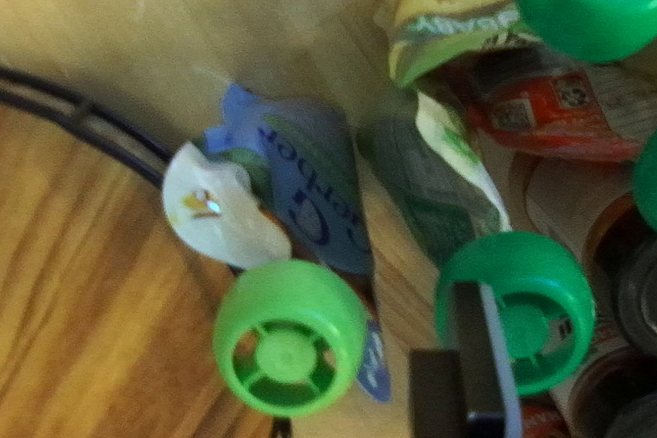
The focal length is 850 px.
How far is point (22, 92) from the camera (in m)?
0.276
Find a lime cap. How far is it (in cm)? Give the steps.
Position in the image: (289, 330)
Edge pixels: (264, 412), (314, 264)
Size in pixels = √((314 - 264)² + (412 - 264)²) = 156 px
Real size ≈ 3.2 cm
Depth = focal length · real size / size in pixels = 850 · 3.2 / 156 = 17.4 cm
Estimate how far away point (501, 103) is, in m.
0.240
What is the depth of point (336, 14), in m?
0.294
